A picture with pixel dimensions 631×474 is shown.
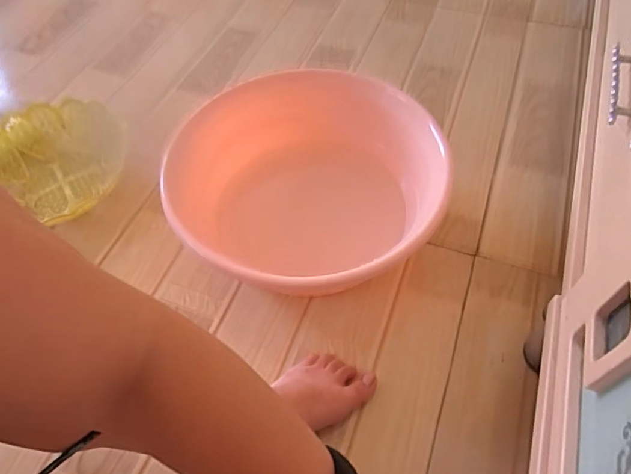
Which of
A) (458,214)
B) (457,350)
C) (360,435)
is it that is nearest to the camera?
(360,435)

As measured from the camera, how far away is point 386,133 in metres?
0.659

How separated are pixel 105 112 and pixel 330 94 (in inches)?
16.35

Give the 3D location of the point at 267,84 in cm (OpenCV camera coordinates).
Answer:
(-6.9, -22.0, 66.9)

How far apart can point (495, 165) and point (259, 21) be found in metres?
0.587

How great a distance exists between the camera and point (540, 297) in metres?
0.593

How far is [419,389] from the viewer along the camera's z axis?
539 mm

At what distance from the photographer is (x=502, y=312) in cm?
58.6

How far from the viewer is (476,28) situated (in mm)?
899

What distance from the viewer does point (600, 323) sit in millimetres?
379

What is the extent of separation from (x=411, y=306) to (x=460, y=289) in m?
0.072

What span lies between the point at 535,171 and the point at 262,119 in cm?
42.0

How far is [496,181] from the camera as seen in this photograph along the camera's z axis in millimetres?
695

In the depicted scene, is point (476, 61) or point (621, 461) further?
point (476, 61)

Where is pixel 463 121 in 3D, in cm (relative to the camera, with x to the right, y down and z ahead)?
(24.9, -19.4, 77.7)

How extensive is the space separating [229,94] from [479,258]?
1.396 feet

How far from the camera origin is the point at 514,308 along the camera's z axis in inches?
23.15

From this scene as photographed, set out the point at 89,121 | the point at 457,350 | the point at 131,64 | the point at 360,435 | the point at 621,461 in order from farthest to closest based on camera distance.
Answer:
the point at 131,64
the point at 89,121
the point at 457,350
the point at 360,435
the point at 621,461

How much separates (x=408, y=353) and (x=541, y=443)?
0.583 ft

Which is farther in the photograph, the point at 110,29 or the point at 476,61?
the point at 110,29

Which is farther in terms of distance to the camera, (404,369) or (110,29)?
(110,29)

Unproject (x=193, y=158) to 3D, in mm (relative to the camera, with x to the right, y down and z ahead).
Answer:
(-186, -120, 709)

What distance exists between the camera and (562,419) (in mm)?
399
